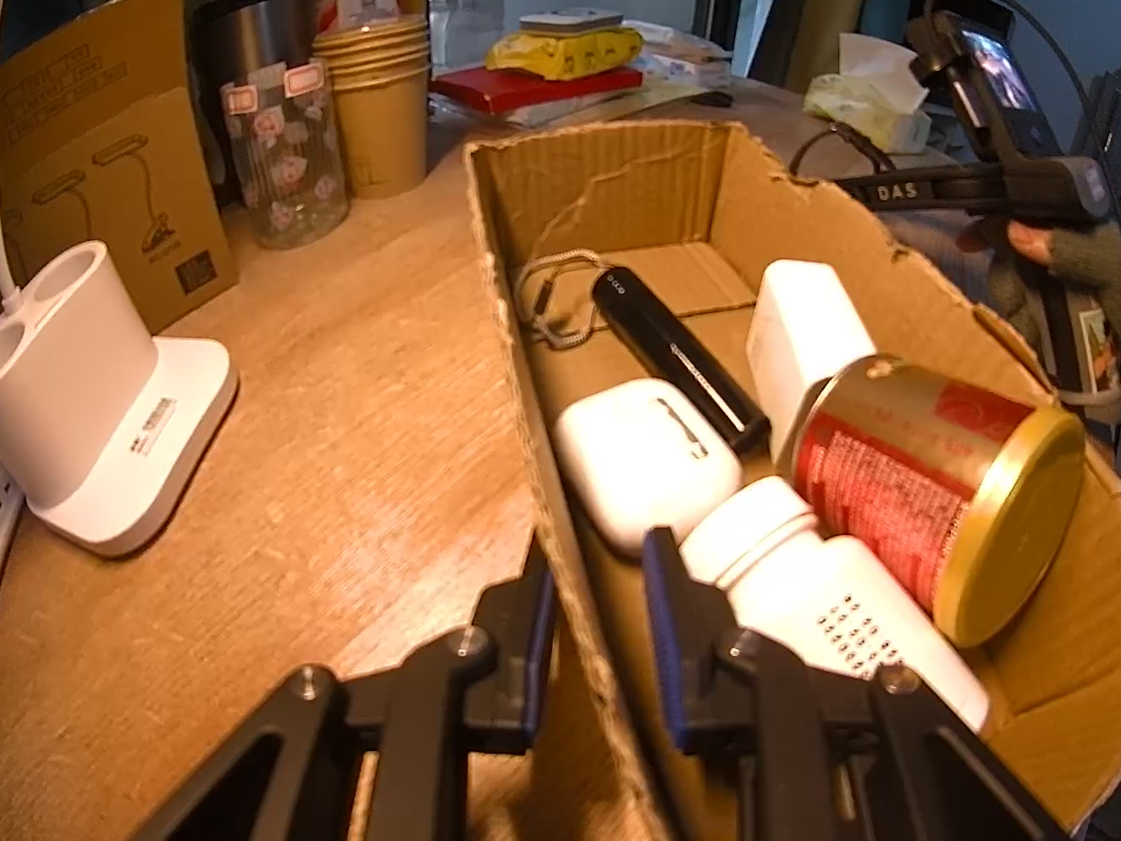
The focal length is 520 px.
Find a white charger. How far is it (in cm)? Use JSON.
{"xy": [640, 457], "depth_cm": 13.4}
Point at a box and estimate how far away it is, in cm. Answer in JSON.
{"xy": [692, 205], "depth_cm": 23.5}
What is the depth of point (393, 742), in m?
0.054
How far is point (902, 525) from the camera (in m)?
0.092
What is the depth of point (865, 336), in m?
0.136
